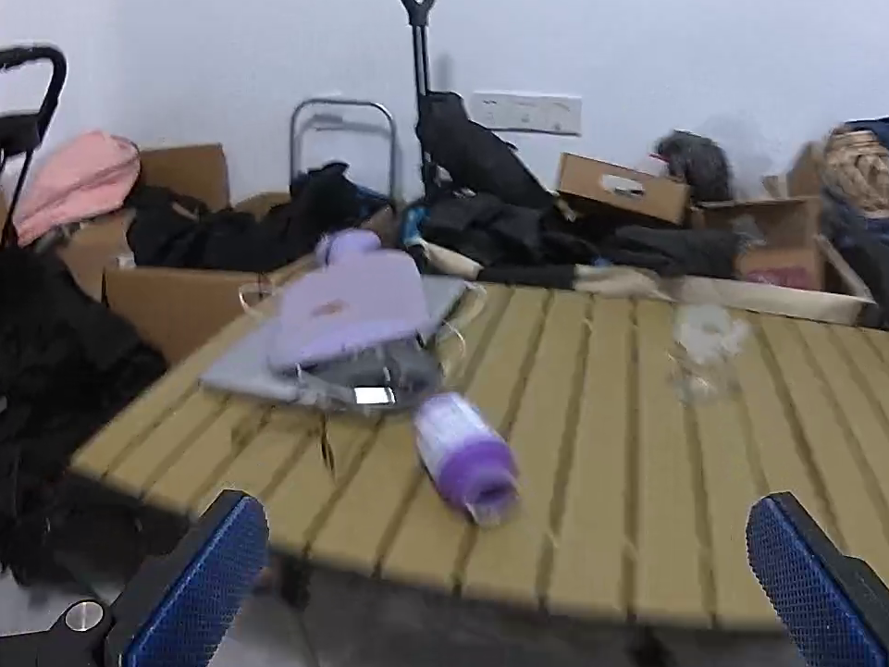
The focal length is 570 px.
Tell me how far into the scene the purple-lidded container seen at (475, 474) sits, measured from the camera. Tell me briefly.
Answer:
Close to 401 mm.
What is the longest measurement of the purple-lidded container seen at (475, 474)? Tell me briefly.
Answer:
Approximately 112 mm.
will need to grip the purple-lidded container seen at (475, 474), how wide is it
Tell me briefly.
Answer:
59 mm, roughly.
